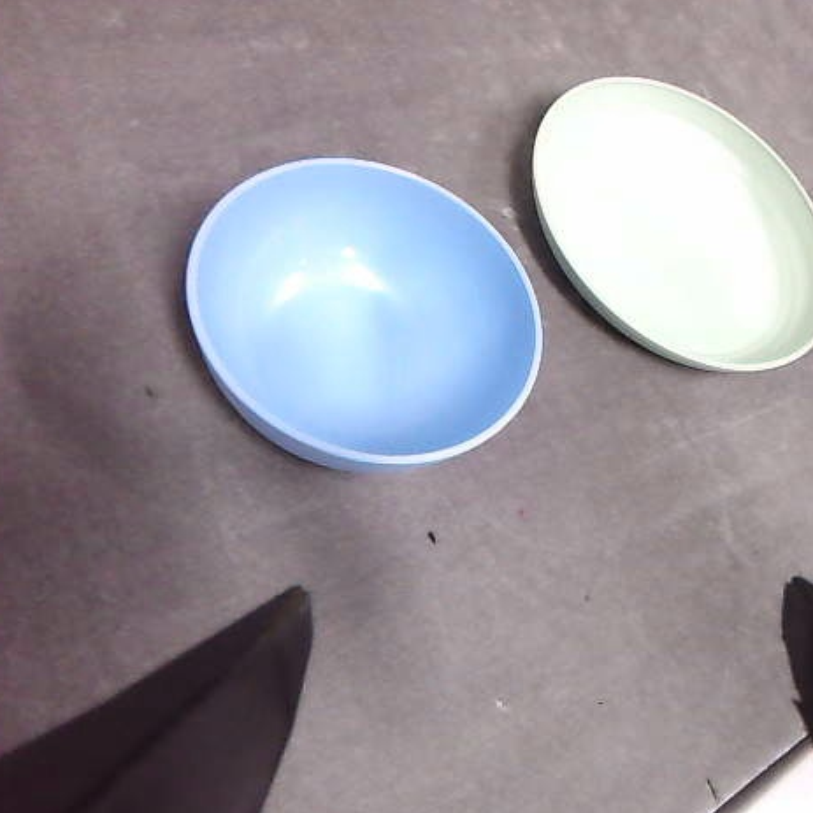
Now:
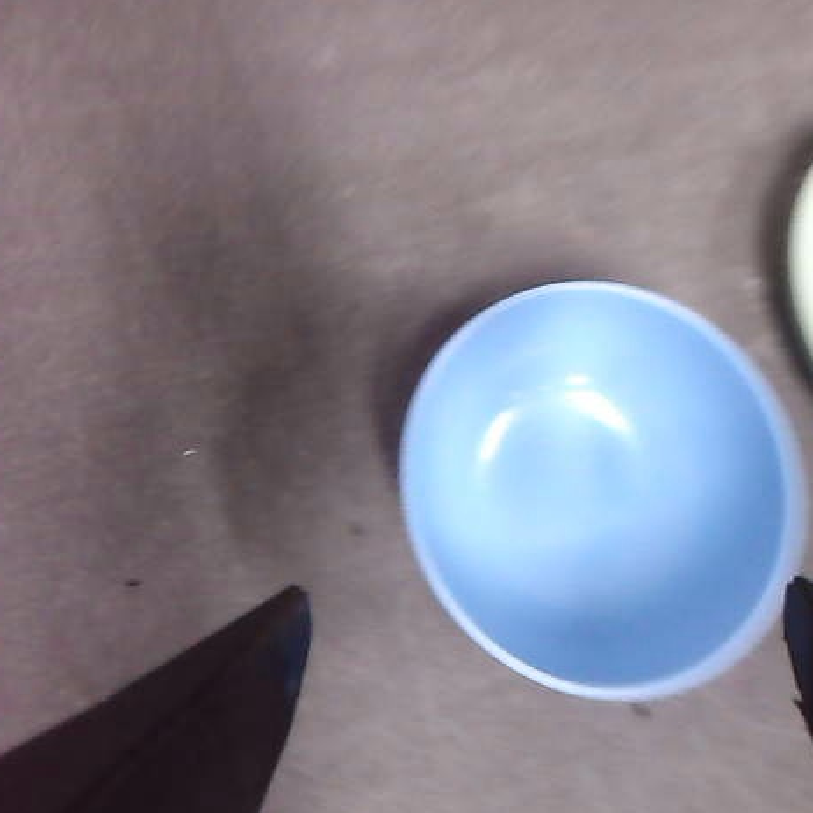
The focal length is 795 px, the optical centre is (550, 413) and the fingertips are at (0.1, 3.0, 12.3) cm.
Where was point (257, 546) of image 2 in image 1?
[49, 406]
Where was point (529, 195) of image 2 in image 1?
[305, 133]
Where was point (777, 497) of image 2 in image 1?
[527, 332]
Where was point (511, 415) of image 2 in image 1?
[289, 283]
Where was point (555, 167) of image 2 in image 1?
[328, 114]
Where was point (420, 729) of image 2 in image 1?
[222, 558]
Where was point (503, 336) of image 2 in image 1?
[270, 201]
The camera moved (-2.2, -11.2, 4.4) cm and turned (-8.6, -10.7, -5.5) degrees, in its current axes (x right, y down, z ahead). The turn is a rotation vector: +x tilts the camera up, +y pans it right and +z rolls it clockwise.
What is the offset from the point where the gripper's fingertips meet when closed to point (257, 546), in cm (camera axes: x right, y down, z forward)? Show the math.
In image 1: (49, 406)
Lens distortion: small
Corrected for the turn = (49, 406) rotated by (8.6, 10.7, 5.5) degrees = (239, 254)
Disparity in y = 254 - 546 = -292 px
Pixels from centre = 254 - 413 = -159 px
Depth = (focal length · move down - pixels from centre · move ahead) / disparity = (795 · (-11.2) - (-159) · 4.4) / (-292) = (-8904 - (-699.6)) / (-292) = -8204.4 / (-292) = 28.1 cm
Right of the camera = (x - centre x) · depth / focal length = (257 - 550) · 28.1 / 795 = -10.4 cm
Down from the camera = (y - centre y) · depth / focal length = (546 - 413) · 28.1 / 795 = 4.7 cm
Offset = (right, down, depth) - fingertips = (-10.4, 4.7, 28.1) - (0.1, 3.0, 12.3) = (-10.5, 1.7, 15.8) cm
Between the fingers? no
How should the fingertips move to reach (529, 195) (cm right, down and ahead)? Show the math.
In image 1: (305, 133)
Lens distortion: small
Corrected for the turn = (305, 133) rotated by (8.6, 10.7, 5.5) degrees = (484, -13)
Disparity in y = -13 - 195 = -208 px
Pixels from centre = -13 - 413 = -426 px
Depth = (focal length · move down - pixels from centre · move ahead) / disparity = (795 · (-11.2) - (-426) · 4.4) / (-208) = (-8904 - (-1874.4)) / (-208) = -7029.6 / (-208) = 33.8 cm
Right of the camera = (x - centre x) · depth / focal length = (529 - 550) · 33.8 / 795 = -0.9 cm
Down from the camera = (y - centre y) · depth / focal length = (195 - 413) · 33.8 / 795 = -9.3 cm
Offset = (right, down, depth) - fingertips = (-0.9, -9.3, 33.8) - (0.1, 3.0, 12.3) = (-1.0, -12.3, 21.5) cm
Between the fingers? no
